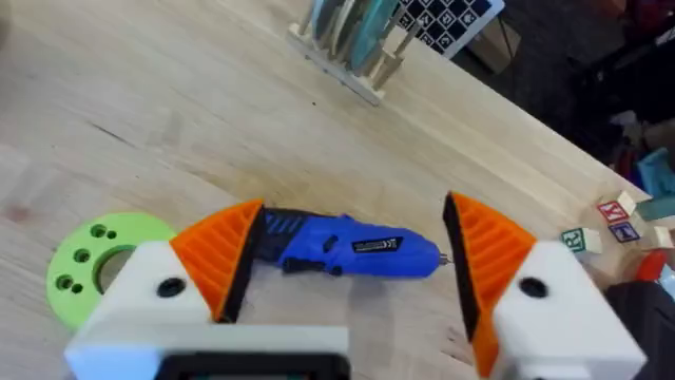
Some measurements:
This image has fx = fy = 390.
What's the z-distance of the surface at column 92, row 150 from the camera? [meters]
0.308
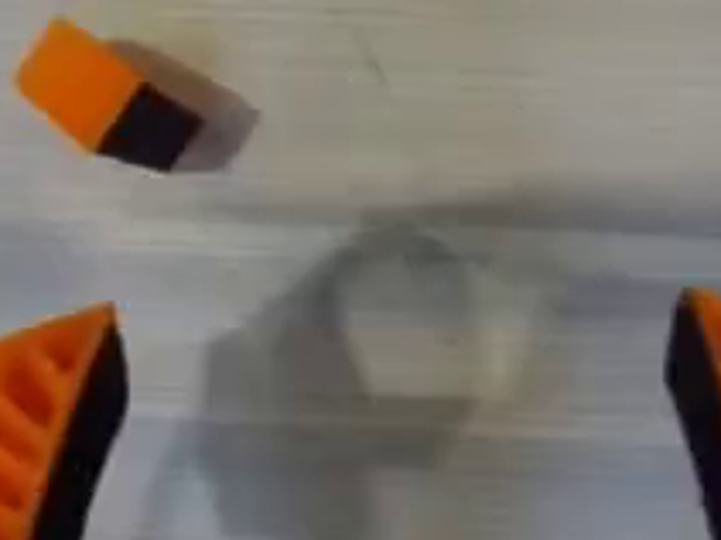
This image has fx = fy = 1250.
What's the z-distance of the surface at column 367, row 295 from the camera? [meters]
0.348
